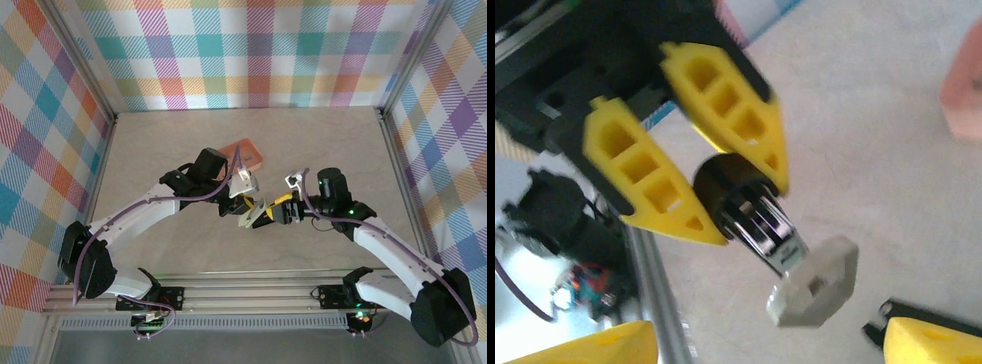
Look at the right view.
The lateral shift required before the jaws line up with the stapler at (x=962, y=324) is 126 millimetres to the right.
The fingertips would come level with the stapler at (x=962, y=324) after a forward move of 98 millimetres.
